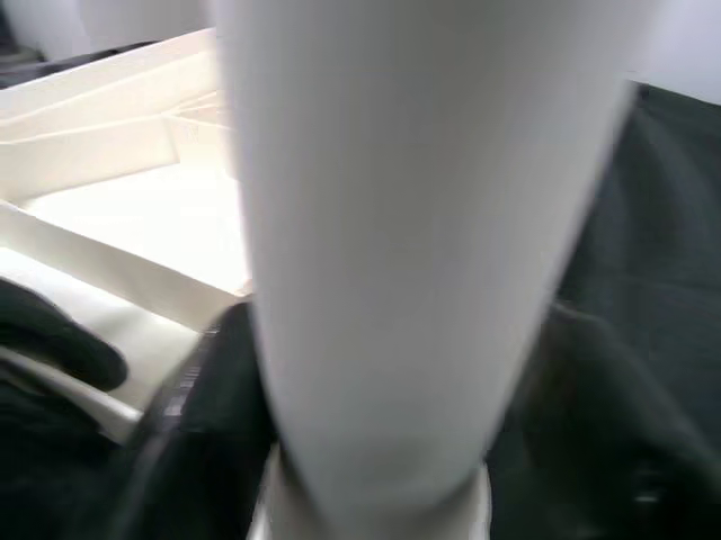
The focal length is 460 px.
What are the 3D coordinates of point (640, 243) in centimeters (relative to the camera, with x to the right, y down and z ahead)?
(17.4, -1.4, 28.0)

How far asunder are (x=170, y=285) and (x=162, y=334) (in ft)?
0.082

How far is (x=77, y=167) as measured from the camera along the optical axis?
27.6 centimetres

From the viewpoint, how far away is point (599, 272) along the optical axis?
25.2cm

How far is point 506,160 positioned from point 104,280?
0.668 ft

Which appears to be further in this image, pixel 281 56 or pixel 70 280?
pixel 70 280

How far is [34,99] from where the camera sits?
0.295m

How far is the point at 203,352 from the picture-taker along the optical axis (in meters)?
0.065

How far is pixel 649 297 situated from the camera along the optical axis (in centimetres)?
23.9

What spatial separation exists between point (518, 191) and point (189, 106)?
35.8 centimetres

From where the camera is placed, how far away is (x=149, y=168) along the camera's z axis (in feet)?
0.962

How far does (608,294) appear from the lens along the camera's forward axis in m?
0.237

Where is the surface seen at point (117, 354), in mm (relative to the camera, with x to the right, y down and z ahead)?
(-89, 33, 167)

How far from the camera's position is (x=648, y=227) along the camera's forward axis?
0.293 metres

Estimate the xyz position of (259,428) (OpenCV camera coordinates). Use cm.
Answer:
(-1.3, 2.2, 6.1)

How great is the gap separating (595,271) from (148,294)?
0.753 ft

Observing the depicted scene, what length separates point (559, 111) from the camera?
0.044 metres

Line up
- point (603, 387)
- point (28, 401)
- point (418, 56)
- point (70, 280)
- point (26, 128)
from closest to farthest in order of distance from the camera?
point (418, 56)
point (603, 387)
point (28, 401)
point (70, 280)
point (26, 128)

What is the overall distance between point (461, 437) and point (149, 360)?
0.154 meters

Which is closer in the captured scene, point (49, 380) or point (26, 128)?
point (49, 380)

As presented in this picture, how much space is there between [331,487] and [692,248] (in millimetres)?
297

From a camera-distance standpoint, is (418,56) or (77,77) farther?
(77,77)

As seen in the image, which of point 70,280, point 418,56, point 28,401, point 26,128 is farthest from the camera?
point 26,128
